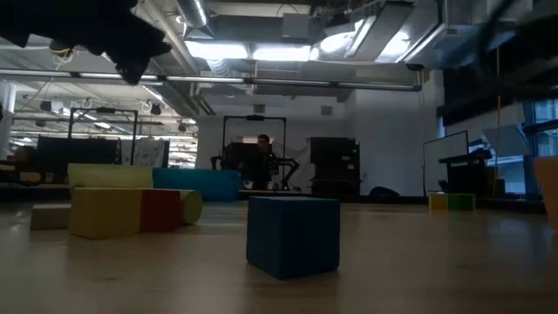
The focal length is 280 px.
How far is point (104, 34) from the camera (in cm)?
33.2
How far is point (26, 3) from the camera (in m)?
0.34
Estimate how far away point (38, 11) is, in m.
0.34
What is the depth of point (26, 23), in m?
0.35
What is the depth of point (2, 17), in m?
0.36
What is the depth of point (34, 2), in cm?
34.4
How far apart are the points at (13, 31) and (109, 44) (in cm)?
12.0
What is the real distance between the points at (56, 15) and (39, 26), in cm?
3.4
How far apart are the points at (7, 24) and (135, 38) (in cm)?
17.4
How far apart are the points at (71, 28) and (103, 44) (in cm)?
3.9
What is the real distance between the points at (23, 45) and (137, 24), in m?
0.18
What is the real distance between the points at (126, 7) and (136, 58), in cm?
9.0
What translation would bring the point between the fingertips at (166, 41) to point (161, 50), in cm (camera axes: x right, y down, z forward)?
-0.8, 0.9, 0.6
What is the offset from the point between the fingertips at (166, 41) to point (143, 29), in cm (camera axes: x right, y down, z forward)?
-2.1, -0.8, -1.7
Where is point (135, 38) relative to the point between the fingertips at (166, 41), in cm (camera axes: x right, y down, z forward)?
-3.0, 0.4, -1.6
